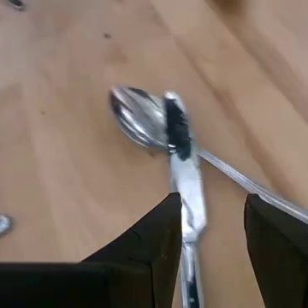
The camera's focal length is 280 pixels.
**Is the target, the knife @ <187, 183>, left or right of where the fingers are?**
left

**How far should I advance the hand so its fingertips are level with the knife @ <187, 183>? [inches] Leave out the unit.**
2.5

